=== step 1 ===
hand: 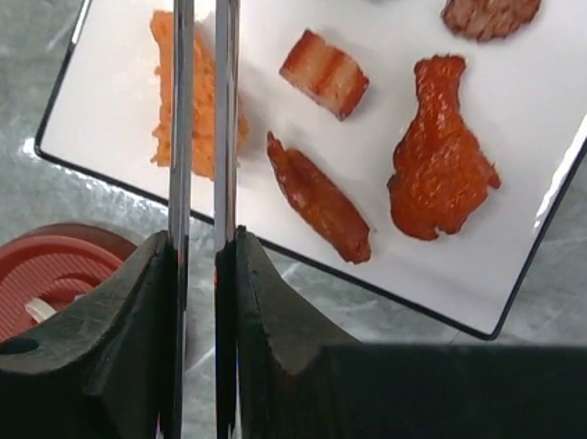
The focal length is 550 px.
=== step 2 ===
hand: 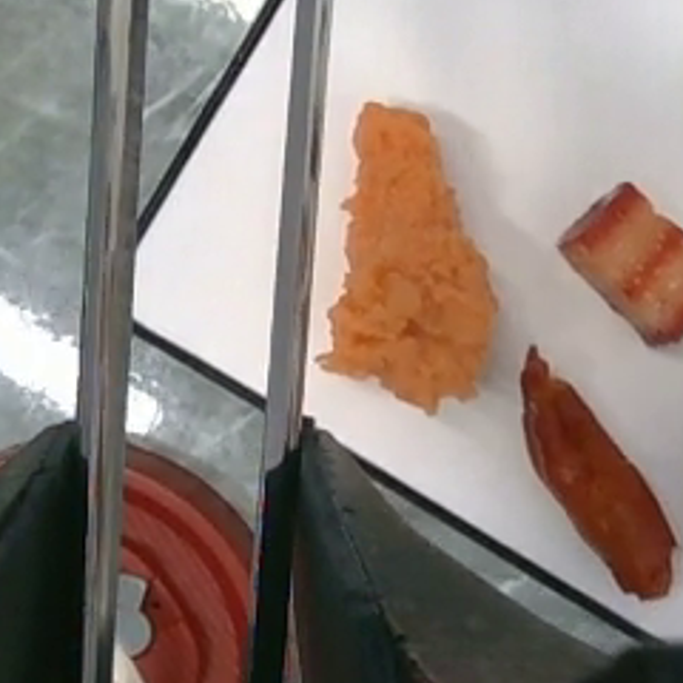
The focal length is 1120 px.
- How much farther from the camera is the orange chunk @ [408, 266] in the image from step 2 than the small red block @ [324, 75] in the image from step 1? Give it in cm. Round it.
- 3 cm
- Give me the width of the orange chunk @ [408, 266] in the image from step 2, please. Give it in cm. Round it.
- 3 cm
